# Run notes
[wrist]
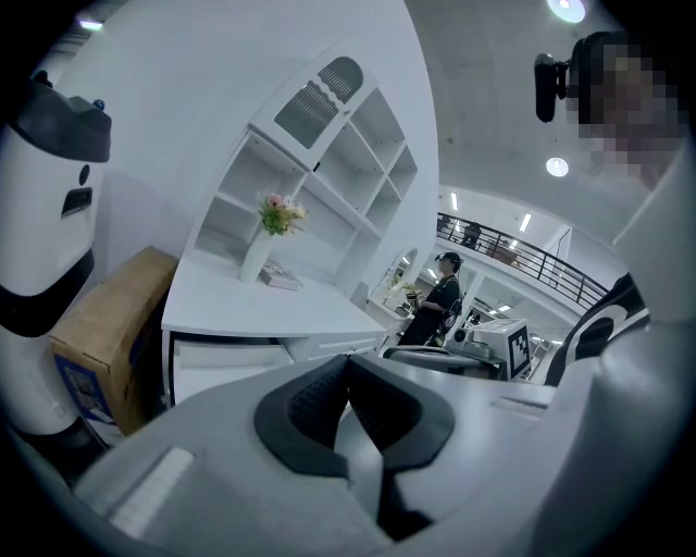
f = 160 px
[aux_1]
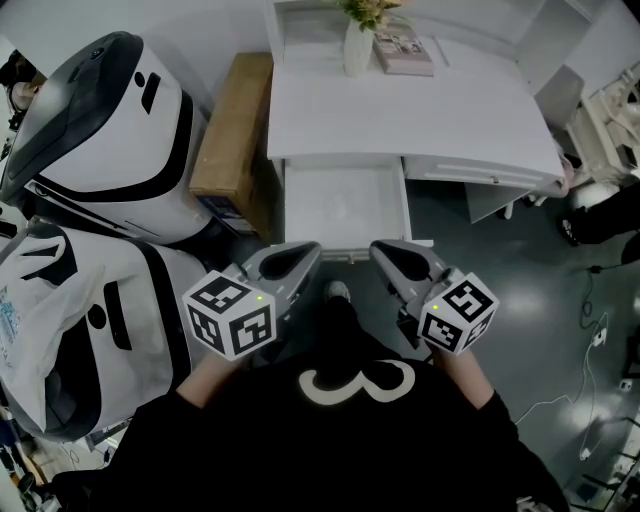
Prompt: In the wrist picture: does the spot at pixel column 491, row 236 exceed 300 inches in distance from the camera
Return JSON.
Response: {"result": false}

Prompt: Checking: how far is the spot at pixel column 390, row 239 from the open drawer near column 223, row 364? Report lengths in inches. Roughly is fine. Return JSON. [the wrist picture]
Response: {"result_in": 68}

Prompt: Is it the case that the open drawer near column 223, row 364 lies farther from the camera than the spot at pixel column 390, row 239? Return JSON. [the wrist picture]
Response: {"result": false}

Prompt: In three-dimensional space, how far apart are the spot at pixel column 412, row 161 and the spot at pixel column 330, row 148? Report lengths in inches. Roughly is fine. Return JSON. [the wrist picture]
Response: {"result_in": 26}

